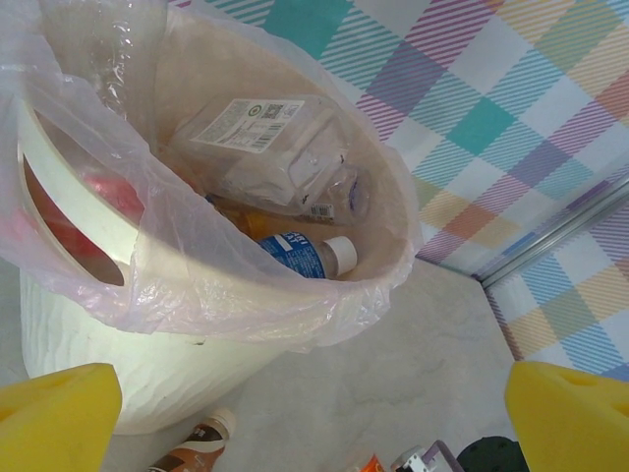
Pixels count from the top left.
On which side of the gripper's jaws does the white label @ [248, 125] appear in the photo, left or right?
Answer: left
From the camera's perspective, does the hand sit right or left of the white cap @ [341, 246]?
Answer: left
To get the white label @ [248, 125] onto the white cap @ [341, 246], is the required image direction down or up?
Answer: down
